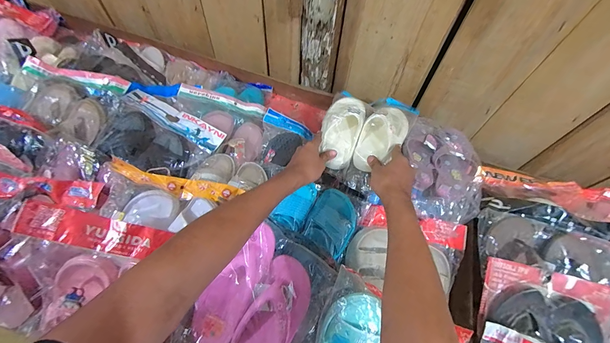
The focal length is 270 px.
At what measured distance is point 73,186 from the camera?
20.56 inches

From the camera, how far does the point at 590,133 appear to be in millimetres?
702

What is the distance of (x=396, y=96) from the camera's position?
0.80 meters

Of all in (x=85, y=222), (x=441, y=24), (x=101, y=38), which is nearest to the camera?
(x=85, y=222)

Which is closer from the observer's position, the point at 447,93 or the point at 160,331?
the point at 160,331

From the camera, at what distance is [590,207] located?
2.216 ft

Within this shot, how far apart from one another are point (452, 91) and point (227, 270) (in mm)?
712

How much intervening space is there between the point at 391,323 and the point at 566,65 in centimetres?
69.2

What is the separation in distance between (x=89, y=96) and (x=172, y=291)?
59.6 cm

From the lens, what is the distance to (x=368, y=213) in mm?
571

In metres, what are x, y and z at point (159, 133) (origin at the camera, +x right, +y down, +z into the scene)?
(-0.337, -0.089, 0.622)

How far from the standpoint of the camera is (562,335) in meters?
0.47

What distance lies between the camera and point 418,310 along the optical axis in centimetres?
27.3

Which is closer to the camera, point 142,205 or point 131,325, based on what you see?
point 131,325

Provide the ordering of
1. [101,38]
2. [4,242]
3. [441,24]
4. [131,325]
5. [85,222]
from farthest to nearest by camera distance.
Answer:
[101,38] → [441,24] → [4,242] → [85,222] → [131,325]

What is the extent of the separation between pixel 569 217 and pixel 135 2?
4.310 ft

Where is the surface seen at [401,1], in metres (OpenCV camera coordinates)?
(0.212, -0.374, 0.592)

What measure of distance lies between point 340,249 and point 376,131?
0.29 m

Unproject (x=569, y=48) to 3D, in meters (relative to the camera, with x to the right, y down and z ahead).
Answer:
(0.551, -0.256, 0.561)

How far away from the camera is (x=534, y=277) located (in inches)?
19.59

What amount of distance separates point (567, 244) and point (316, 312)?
52.3cm

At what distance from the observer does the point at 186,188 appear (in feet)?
1.81

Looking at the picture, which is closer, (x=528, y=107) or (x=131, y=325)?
(x=131, y=325)
